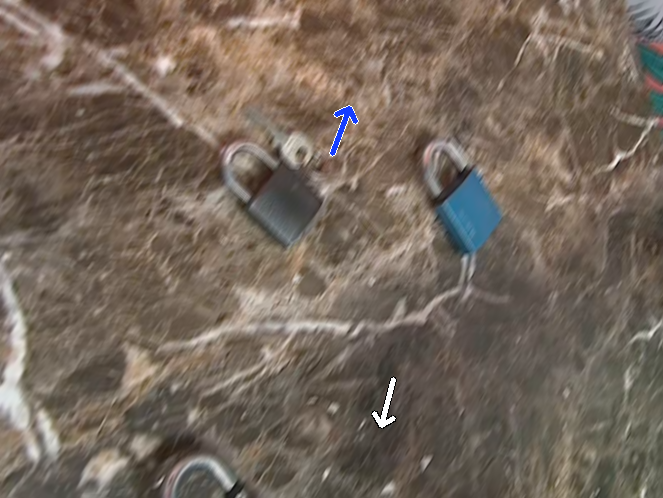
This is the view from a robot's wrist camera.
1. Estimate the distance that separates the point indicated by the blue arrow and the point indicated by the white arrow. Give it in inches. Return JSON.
{"answer_in": 6.7}
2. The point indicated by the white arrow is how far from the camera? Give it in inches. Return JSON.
{"answer_in": 12.6}
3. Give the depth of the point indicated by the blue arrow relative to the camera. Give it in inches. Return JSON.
{"answer_in": 13.5}
